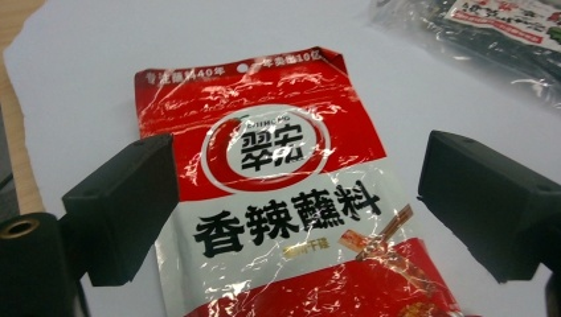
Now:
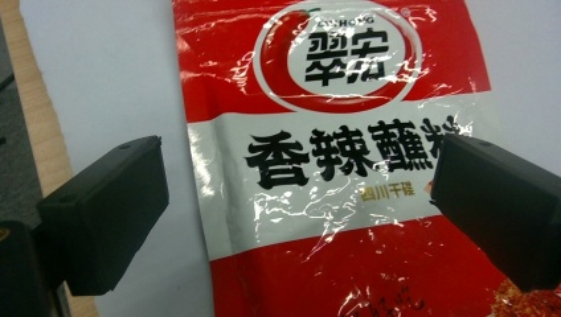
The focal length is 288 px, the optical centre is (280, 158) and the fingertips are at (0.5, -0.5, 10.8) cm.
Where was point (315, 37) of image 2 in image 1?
[246, 136]
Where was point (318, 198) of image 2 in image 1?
[250, 259]
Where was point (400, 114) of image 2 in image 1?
[317, 184]
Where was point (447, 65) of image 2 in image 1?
[350, 142]
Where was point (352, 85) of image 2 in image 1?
[278, 167]
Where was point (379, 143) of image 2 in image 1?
[299, 210]
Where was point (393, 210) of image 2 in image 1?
[311, 262]
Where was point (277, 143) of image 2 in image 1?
[219, 220]
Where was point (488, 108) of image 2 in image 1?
[387, 171]
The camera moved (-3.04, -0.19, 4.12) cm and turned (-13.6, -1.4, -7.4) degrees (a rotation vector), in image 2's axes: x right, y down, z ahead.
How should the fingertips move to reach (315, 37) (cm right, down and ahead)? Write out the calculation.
Match in image 1: (246, 136)
Lens distortion: small
Without the rotation = (246, 136) rotated by (13.6, 1.4, 7.4) degrees = (259, 61)
Parallax in x = 259 - 315 = -56 px
Pixels from centre = 259 - 280 = -21 px
Depth = (focal length × move right - pixels from centre × move ahead) / parallax = (288 × (-3.04) - (-21) × 4.12) / (-56) = (-875.52 - (-86.52)) / (-56) = -789 / (-56) = 14.1 cm
Right of the camera = (x - centre x) × depth / focal length = (315 - 280) × 14.1 / 288 = 1.7 cm
Down from the camera = (y - centre y) × depth / focal length = (37 - 158) × 14.1 / 288 = -5.9 cm
Offset = (right, down, depth) - fingertips = (1.7, -5.9, 14.1) - (0.5, -0.5, 10.8) = (1.2, -5.4, 3.3) cm
Between the fingers? no
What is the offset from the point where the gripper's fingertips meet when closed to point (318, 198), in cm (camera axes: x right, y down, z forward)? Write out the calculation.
Match in image 1: (250, 259)
Lens distortion: small
Without the rotation = (250, 259) rotated by (13.6, 1.4, 7.4) degrees = (251, 183)
Parallax in x = 251 - 318 = -67 px
Pixels from centre = 251 - 280 = -29 px
Depth = (focal length × move right - pixels from centre × move ahead) / parallax = (288 × (-3.04) - (-29) × 4.12) / (-67) = (-875.52 - (-119.48)) / (-67) = -756.04 / (-67) = 11.3 cm
Right of the camera = (x - centre x) × depth / focal length = (318 - 280) × 11.3 / 288 = 1.5 cm
Down from the camera = (y - centre y) × depth / focal length = (198 - 158) × 11.3 / 288 = 1.6 cm
Offset = (right, down, depth) - fingertips = (1.5, 1.6, 11.3) - (0.5, -0.5, 10.8) = (1.0, 2.1, 0.5) cm
Between the fingers? no
